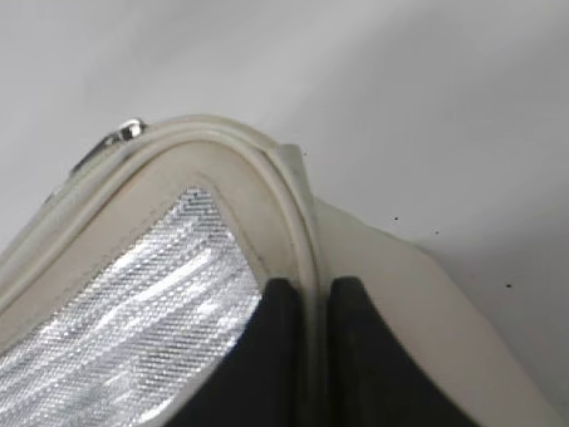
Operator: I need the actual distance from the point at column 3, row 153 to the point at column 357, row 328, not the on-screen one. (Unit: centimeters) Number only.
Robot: 37
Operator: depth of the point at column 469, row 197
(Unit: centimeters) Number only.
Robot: 23
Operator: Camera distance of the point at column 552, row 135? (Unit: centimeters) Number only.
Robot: 22
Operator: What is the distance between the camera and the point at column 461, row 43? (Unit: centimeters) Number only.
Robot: 25
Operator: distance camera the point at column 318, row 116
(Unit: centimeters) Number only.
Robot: 28
